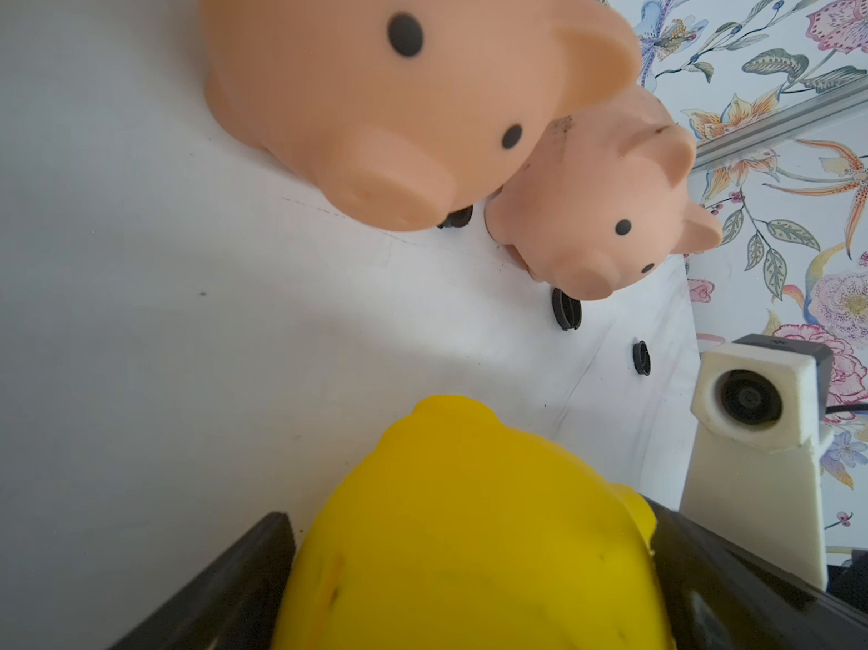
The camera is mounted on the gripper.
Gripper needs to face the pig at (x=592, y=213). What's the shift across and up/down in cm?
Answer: 5.6 to the right and 5.2 up
